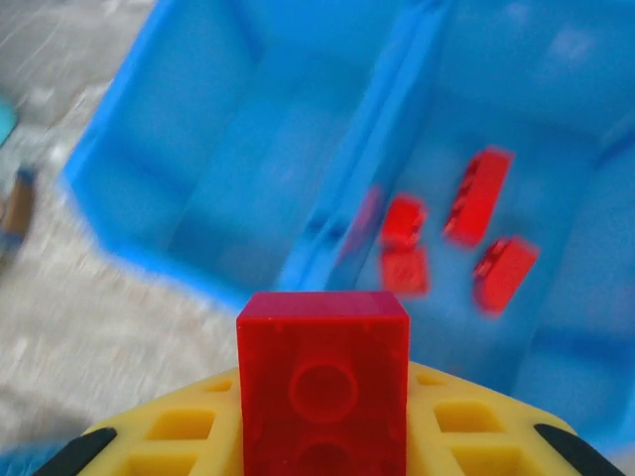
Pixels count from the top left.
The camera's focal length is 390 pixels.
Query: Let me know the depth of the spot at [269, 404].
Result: It's 65 millimetres away.
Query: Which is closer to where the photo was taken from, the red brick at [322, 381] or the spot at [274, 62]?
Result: That would be the red brick at [322, 381].
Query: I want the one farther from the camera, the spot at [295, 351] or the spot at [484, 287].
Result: Farther: the spot at [484, 287]
